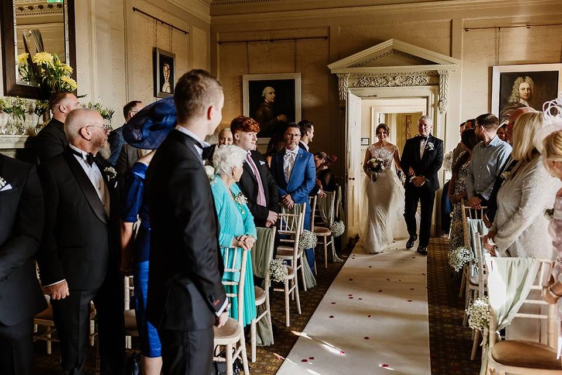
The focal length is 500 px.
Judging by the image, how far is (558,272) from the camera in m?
2.36

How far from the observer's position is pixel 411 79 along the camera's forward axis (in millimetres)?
8086

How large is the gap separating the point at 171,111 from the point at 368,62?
633 cm

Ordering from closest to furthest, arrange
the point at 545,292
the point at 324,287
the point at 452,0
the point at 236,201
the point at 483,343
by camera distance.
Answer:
the point at 545,292 < the point at 483,343 < the point at 236,201 < the point at 324,287 < the point at 452,0

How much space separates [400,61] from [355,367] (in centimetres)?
582

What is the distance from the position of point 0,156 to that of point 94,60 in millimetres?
4052

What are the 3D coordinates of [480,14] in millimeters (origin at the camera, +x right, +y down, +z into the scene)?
(3193, -2753, 7949)

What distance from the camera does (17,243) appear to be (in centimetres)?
237

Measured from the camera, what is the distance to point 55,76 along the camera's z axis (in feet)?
16.6

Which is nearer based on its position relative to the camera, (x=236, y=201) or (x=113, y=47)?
(x=236, y=201)

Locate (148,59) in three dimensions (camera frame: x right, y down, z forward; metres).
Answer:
(-1.96, -1.90, 7.40)

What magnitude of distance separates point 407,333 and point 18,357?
3011 mm

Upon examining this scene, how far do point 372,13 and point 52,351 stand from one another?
6956 mm

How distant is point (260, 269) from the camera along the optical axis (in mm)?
3834

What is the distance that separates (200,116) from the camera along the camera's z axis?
1.96m

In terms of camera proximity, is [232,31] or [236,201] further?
[232,31]

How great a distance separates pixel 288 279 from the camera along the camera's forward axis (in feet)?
14.9

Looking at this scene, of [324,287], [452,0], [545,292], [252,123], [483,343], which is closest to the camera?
[545,292]

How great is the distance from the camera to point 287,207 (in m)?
5.39

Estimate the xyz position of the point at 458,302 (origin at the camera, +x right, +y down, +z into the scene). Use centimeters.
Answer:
(180, 116, 505)

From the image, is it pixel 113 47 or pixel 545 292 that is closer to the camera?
pixel 545 292

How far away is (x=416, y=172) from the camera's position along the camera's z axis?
7211 mm

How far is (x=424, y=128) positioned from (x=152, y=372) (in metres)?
5.47
